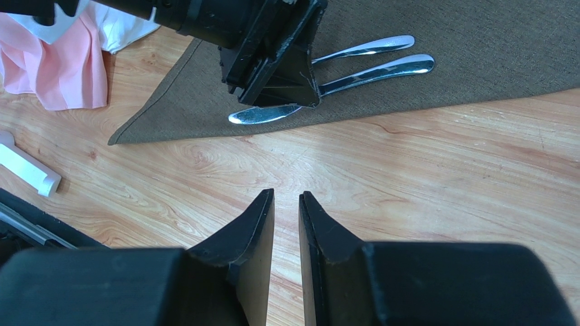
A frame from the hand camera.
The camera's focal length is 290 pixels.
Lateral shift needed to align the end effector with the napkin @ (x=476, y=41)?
right 0.173 meters
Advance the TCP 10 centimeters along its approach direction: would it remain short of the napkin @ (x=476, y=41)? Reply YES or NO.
YES
